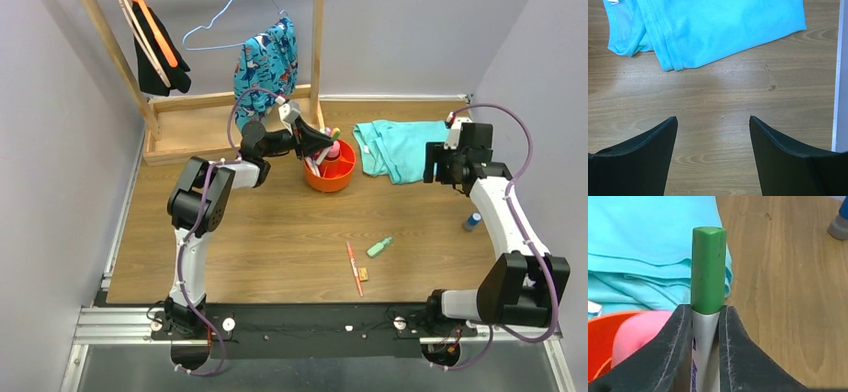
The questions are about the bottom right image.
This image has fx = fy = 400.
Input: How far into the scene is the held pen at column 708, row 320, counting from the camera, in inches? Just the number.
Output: 5.4
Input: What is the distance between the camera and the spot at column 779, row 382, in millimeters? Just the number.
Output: 81
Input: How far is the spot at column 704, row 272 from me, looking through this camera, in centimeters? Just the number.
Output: 13.5
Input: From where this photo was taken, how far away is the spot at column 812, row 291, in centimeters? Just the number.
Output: 46.3
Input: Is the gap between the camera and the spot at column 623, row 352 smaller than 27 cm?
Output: yes
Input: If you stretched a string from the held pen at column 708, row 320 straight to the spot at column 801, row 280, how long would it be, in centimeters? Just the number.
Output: 35.1
